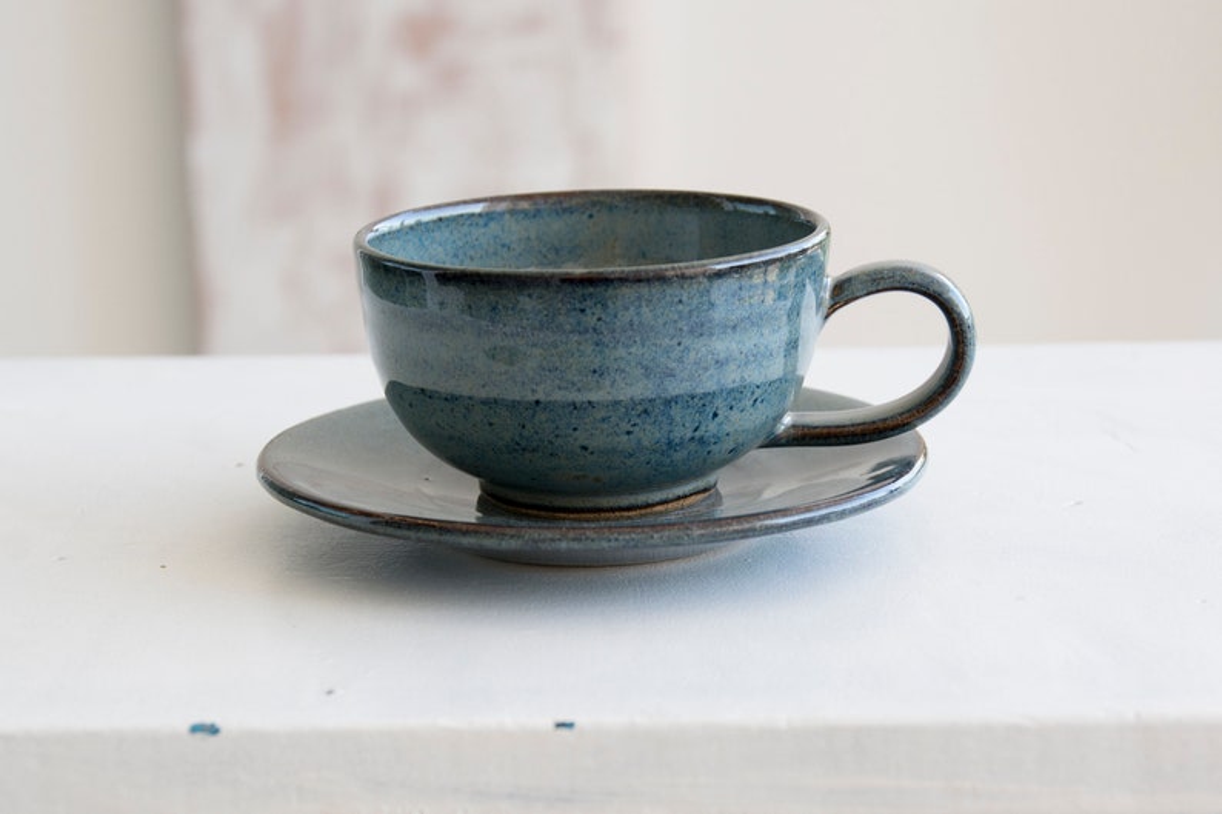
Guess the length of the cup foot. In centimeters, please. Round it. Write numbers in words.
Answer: Five centimetres.
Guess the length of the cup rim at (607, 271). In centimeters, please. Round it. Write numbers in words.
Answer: Eleven centimetres.
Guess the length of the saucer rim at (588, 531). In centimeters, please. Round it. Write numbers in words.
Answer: Thirteen centimetres.
